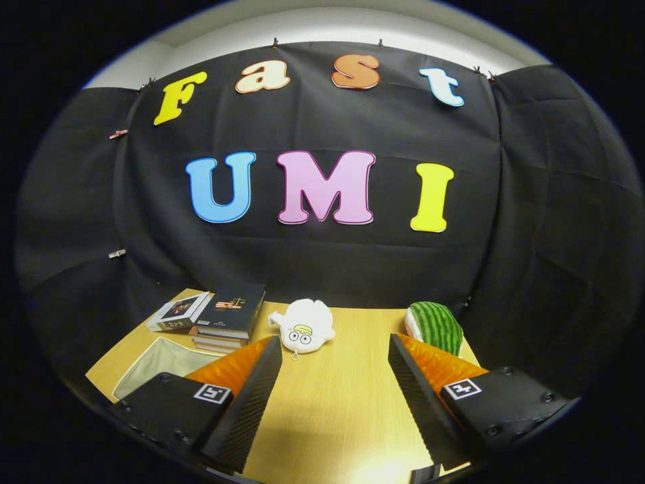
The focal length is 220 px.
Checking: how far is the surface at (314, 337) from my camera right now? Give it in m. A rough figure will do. roughly 0.54 m
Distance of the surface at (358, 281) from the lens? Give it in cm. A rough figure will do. roughly 89 cm
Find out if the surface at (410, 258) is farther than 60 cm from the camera yes
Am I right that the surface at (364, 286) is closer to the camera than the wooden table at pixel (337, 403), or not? no
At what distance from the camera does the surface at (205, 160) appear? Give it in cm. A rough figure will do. roughly 77 cm
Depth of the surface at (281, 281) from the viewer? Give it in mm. roughly 912 mm
